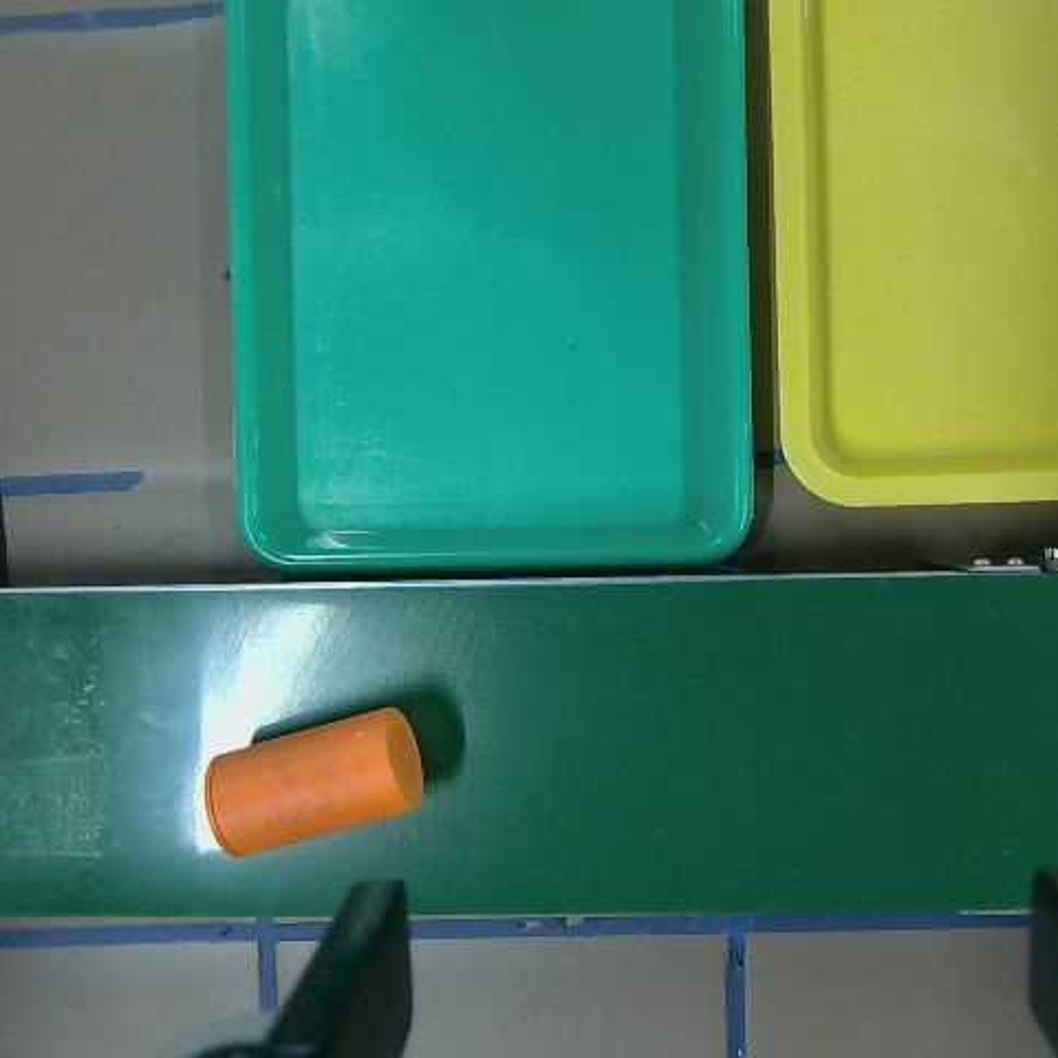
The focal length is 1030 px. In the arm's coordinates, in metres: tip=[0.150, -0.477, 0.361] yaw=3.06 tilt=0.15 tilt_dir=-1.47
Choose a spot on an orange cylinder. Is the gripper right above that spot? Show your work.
Orange cylinder: pixel (320, 781)
Going straight down, the gripper lands at: (686, 682)
Offset right in the picture: about -0.158 m
Offset up in the picture: about -0.037 m
Picture right, in the arm's axes = (cos(yaw), sin(yaw)) = (cos(3.06), sin(3.06)) = (-0.997, 0.082)
Picture up, in the arm's axes = (-sin(yaw), cos(yaw)) = (-0.082, -0.997)
Move = offset right * picture right + offset up * picture up = -0.158 * (-0.997, 0.082) + (-0.037) * (-0.082, -0.997) = (0.161, 0.024) m
Goal = tip + move = (0.150, -0.477) + (0.161, 0.024) = (0.311, -0.453) m
Length of the move = sqrt(0.161^2 + 0.024^2) = 0.163 m
Lined up (within 0.02 m)? 0.163 >= 0.02, so no
